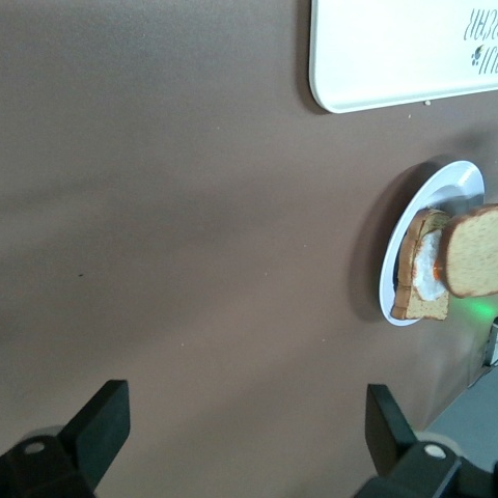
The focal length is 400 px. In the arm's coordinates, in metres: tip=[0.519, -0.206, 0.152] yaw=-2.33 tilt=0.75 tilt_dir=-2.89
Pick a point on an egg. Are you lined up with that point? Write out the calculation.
Egg: at (426, 282)
Where the gripper would land if lowered straight down: (116, 265)
Offset right in the picture: about 0.344 m
Offset up in the picture: about -0.126 m
Picture right, in the arm's axes = (cos(yaw), sin(yaw)) = (cos(-2.33), sin(-2.33)) = (-0.688, -0.725)
Picture up, in the arm's axes = (-sin(yaw), cos(yaw)) = (0.725, -0.688)
Move = offset right * picture right + offset up * picture up = 0.344 * (-0.688, -0.725) + (-0.126) * (0.725, -0.688) = (-0.328, -0.163) m
New position = tip + move = (0.519, -0.206) + (-0.328, -0.163) = (0.191, -0.369) m
Length of the move = sqrt((-0.328)^2 + (-0.163)^2) = 0.366 m
Lined up (within 0.02 m)? 0.366 >= 0.02, so no
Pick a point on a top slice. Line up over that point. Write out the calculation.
Top slice: at (489, 248)
Where the gripper would land if lowered straight down: (116, 265)
Offset right in the picture: about 0.406 m
Offset up in the picture: about -0.083 m, ignoring height (the point only appears above the landing spot because of the viewpoint)
Picture right, in the arm's axes = (cos(yaw), sin(yaw)) = (cos(-2.33), sin(-2.33)) = (-0.688, -0.725)
Picture up, in the arm's axes = (-sin(yaw), cos(yaw)) = (0.725, -0.688)
Move = offset right * picture right + offset up * picture up = 0.406 * (-0.688, -0.725) + (-0.083) * (0.725, -0.688) = (-0.340, -0.237) m
New position = tip + move = (0.519, -0.206) + (-0.340, -0.237) = (0.179, -0.443) m
Length of the move = sqrt((-0.340)^2 + (-0.237)^2) = 0.414 m
Lined up before moving (within 0.02 m)? 0.414 >= 0.02, so no
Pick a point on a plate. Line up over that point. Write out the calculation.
Plate: at (453, 191)
Where the gripper would land if lowered straight down: (116, 265)
Offset right in the picture: about 0.411 m
Offset up in the picture: about -0.028 m, ignoring height (the point only appears above the landing spot because of the viewpoint)
Picture right, in the arm's axes = (cos(yaw), sin(yaw)) = (cos(-2.33), sin(-2.33)) = (-0.688, -0.725)
Picture up, in the arm's axes = (-sin(yaw), cos(yaw)) = (0.725, -0.688)
Move = offset right * picture right + offset up * picture up = 0.411 * (-0.688, -0.725) + (-0.028) * (0.725, -0.688) = (-0.303, -0.279) m
New position = tip + move = (0.519, -0.206) + (-0.303, -0.279) = (0.216, -0.485) m
Length of the move = sqrt((-0.303)^2 + (-0.279)^2) = 0.412 m
Lined up before moving (within 0.02 m)? 0.412 >= 0.02, so no
